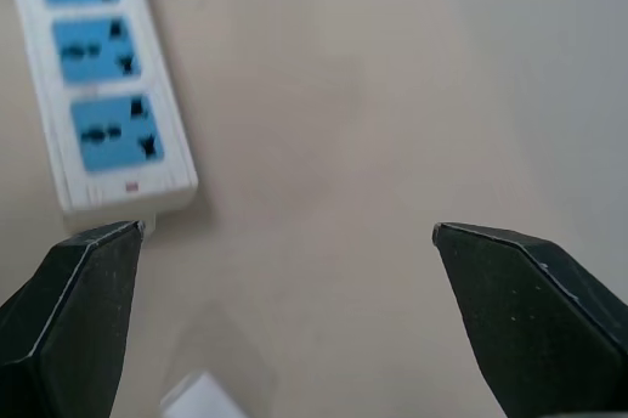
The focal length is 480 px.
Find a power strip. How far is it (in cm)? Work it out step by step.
Location: (120, 161)
Edge pixels: (31, 68), (157, 39)
Size in pixels = sqrt((157 - 31)^2 + (68 - 39)^2) = 129 px
True size ≈ 5.5 cm
Depth = focal length * true size / size in pixels = 480 * 5.5 / 129 = 20.5 cm
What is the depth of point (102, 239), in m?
0.082
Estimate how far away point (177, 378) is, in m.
0.194
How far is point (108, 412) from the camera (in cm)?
7.8
